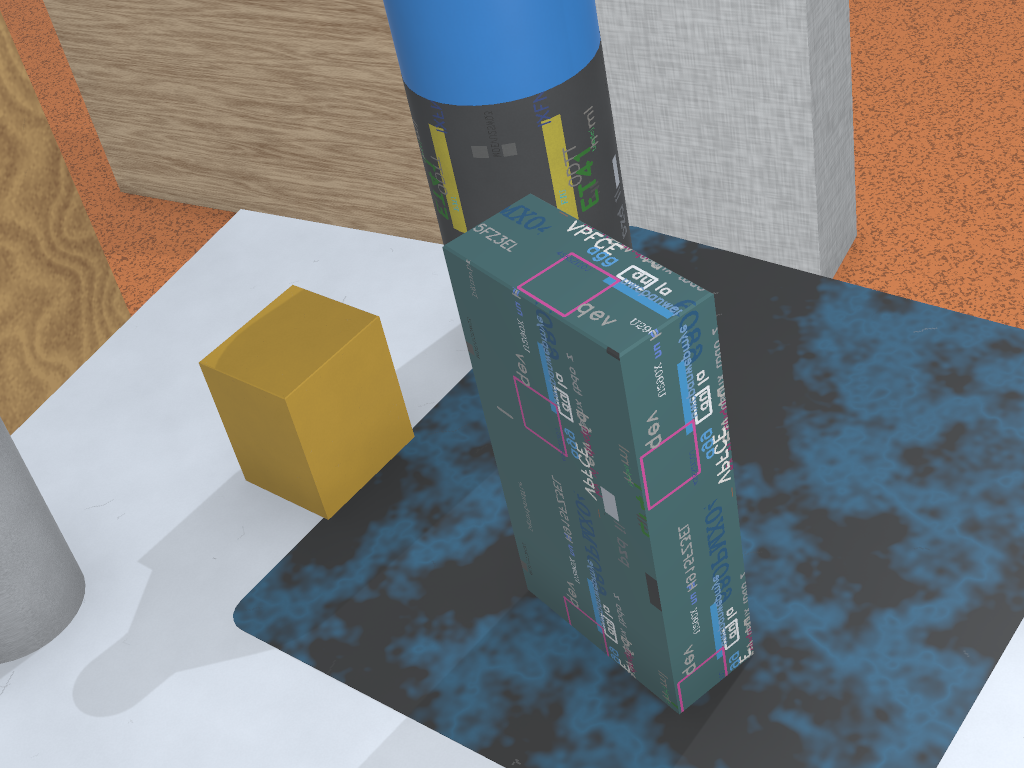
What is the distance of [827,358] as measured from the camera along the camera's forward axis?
27.93 inches

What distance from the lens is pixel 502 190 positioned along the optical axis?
658 millimetres

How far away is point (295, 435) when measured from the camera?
2.143 ft

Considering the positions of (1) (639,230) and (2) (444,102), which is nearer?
(2) (444,102)

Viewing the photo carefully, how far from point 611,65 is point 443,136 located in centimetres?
145.1

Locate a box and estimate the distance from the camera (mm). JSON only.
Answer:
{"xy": [609, 441], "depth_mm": 496}

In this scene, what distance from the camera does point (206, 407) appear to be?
763 mm

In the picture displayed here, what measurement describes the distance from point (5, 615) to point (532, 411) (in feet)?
0.85

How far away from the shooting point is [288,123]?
237.9cm

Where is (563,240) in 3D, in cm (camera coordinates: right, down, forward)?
(1.7, -4.8, 50.9)

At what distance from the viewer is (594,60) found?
64.6cm

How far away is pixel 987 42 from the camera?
2587 mm

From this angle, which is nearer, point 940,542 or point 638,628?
point 638,628

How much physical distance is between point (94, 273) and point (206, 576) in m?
0.40

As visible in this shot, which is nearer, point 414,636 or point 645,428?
point 645,428

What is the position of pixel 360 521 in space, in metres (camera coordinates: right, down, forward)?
(-0.068, 0.061, 0.682)

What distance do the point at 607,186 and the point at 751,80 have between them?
1.34 m

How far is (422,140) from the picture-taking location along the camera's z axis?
0.67 meters
